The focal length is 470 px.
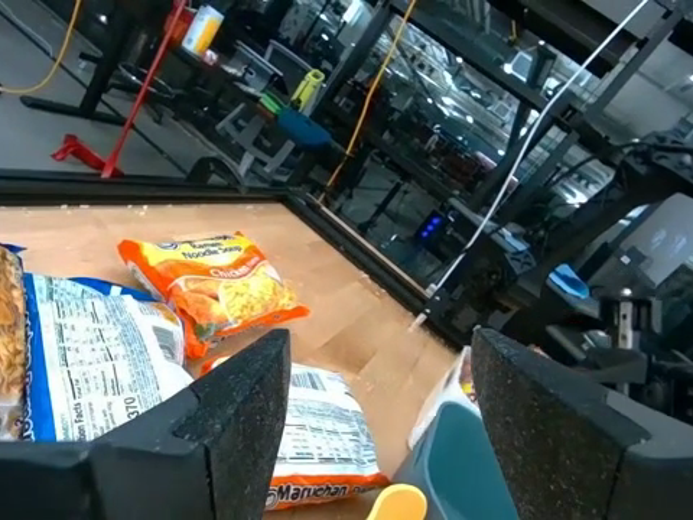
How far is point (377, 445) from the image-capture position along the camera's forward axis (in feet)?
1.380

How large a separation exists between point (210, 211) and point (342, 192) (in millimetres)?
2839

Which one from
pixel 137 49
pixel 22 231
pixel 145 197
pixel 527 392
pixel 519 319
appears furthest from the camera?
pixel 137 49

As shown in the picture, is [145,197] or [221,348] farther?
[145,197]

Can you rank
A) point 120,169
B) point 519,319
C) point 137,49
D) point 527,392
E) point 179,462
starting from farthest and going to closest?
point 137,49
point 120,169
point 519,319
point 527,392
point 179,462

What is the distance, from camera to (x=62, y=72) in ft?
9.338

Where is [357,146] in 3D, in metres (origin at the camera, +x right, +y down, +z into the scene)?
(0.074, -0.800, 3.313)

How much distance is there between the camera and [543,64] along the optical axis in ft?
10.302

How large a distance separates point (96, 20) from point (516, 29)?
2.873 metres

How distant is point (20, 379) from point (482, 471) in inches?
13.27

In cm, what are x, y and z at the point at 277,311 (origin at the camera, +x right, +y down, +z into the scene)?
(-6.0, 4.4, 40.4)

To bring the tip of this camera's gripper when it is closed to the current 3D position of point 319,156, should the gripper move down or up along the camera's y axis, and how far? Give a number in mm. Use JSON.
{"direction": "up", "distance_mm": 536}

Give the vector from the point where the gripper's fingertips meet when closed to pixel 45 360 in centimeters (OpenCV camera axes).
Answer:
(-16.1, 3.1, 12.3)

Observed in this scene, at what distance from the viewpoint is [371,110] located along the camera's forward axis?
10.837ft

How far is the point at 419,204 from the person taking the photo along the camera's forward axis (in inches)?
129.97

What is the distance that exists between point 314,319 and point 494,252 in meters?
0.356

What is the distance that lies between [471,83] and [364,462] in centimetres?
334.8

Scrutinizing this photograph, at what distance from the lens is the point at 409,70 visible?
3.308 meters

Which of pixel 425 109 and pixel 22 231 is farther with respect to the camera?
pixel 425 109

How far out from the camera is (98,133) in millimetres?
2511

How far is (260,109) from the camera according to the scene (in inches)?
80.04

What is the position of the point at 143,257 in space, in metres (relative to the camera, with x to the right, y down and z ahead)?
(-0.162, -0.002, 0.368)

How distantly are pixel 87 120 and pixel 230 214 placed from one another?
2.422 metres

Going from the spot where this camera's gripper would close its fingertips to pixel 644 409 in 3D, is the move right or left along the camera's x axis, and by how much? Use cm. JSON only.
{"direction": "right", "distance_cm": 3.5}

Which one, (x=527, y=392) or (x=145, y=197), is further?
(x=145, y=197)

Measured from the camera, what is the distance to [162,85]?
328.8 cm

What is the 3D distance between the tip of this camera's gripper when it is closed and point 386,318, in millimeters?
589
